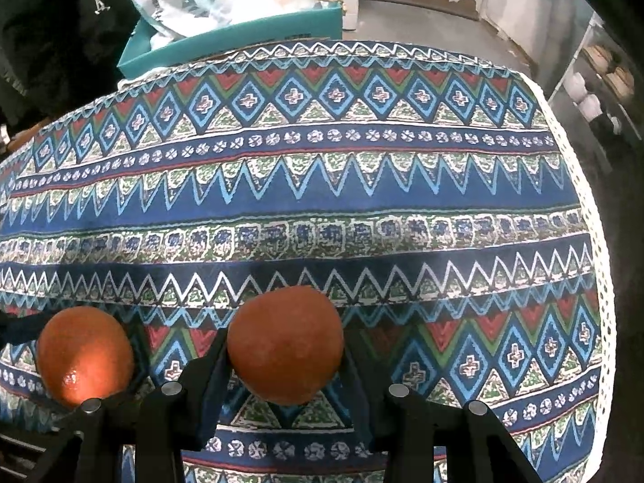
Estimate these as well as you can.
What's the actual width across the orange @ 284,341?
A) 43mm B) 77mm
A
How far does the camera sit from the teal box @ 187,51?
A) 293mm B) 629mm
A
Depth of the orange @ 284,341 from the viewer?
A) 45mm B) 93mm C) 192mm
B
